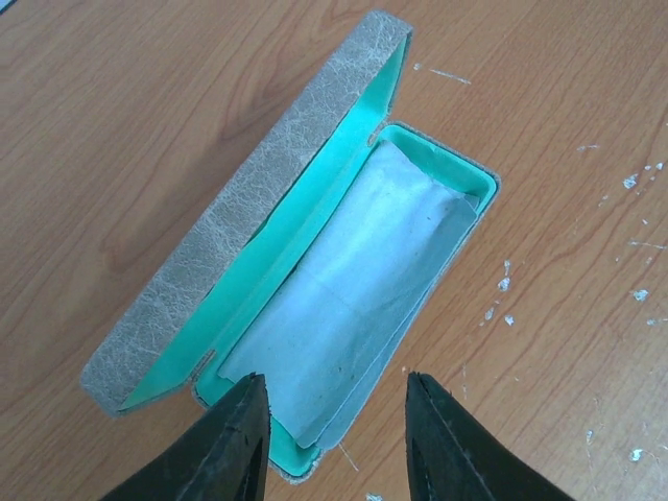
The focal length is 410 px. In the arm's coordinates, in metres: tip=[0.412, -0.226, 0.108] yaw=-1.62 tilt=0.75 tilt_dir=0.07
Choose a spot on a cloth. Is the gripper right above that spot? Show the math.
Cloth: at (324, 341)
Spot straight below the gripper: (356, 393)
Error right in the picture ≈ -0.015 m
Error up in the picture ≈ 0.022 m
Picture right, in the arm's axes = (cos(yaw), sin(yaw)) = (cos(-1.62), sin(-1.62)) = (-0.049, -0.999)
Picture up, in the arm's axes = (-sin(yaw), cos(yaw)) = (0.999, -0.049)
Move = error right · picture right + error up · picture up = -0.015 · (-0.049, -0.999) + 0.022 · (0.999, -0.049) = (0.023, 0.014) m
Goal = tip + move = (0.412, -0.226) + (0.023, 0.014) = (0.435, -0.212) m
Length of the move = √(0.023² + 0.014²) = 0.027 m
Lined up (within 0.02 m)? 0.027 ≥ 0.02, so no
